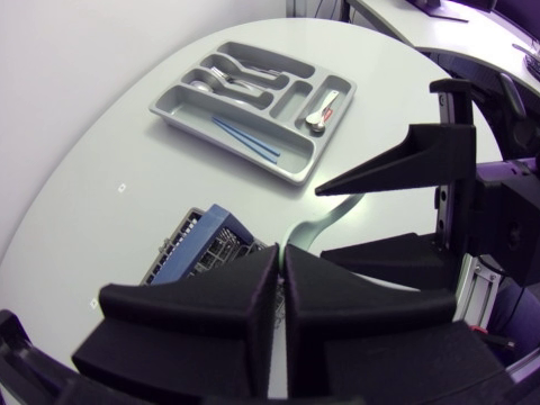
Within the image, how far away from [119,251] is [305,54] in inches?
25.00

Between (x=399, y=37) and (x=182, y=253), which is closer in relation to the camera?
(x=182, y=253)

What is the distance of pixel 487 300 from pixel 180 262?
1.448 feet

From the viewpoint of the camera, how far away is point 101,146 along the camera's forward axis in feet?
1.661

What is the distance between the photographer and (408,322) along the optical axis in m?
0.037

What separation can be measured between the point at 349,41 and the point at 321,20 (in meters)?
0.159

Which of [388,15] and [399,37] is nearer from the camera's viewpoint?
[399,37]

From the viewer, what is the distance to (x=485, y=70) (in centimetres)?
96.1

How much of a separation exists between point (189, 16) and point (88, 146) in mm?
505

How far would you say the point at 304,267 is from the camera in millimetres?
73

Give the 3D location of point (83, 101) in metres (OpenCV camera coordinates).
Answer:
(-0.493, -0.249, 0.498)

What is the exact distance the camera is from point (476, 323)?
26.5cm

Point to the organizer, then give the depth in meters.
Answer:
(255, 95), 0.496 meters

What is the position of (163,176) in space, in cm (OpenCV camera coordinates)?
(-20.4, -4.8, 45.7)

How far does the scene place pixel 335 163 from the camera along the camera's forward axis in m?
0.443

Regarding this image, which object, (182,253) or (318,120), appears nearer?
(182,253)

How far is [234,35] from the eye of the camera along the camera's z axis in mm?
662

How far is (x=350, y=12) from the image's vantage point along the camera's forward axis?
1101 mm
